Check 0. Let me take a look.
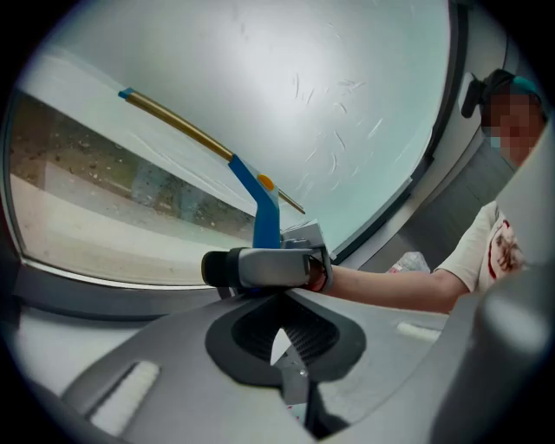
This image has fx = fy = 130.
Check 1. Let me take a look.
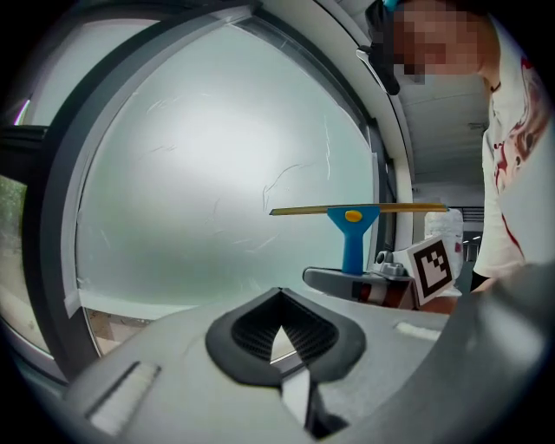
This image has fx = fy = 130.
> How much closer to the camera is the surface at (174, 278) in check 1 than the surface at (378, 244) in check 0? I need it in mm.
1501
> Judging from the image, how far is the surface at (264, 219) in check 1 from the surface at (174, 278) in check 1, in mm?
285
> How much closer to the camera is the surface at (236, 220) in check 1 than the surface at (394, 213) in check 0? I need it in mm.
1401
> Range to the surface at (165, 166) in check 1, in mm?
231
